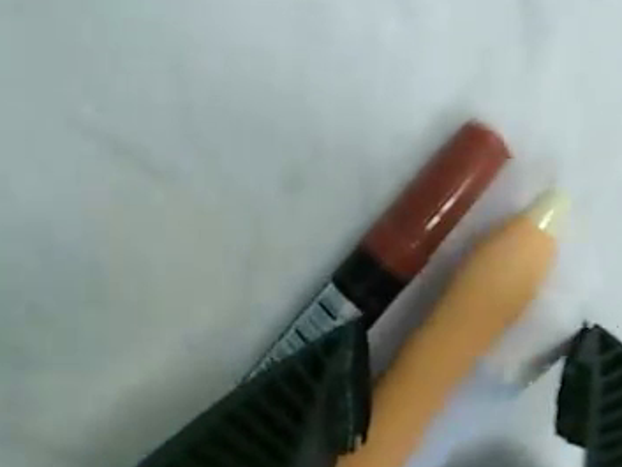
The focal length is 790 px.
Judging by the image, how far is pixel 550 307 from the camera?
0.128 metres

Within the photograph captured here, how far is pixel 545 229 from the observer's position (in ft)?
0.411

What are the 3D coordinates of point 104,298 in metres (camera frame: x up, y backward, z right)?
(-0.011, -0.144, -0.036)

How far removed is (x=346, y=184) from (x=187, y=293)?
0.034m

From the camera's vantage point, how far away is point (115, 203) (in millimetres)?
141

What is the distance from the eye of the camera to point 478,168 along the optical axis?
123mm

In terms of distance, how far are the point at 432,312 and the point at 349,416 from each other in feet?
0.074

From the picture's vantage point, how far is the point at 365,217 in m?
0.132

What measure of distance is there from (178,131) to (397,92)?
0.037 meters

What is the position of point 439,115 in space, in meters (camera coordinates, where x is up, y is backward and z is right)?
(0.019, -0.127, 0.021)

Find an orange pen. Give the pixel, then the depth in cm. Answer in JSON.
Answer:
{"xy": [464, 314], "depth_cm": 12.7}

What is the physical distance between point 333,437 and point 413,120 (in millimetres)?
52

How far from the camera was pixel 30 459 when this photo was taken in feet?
0.500

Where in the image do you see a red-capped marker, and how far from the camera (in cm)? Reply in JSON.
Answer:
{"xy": [418, 207], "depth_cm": 12.6}

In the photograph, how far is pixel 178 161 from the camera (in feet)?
0.451

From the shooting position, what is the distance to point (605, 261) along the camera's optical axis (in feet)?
0.409
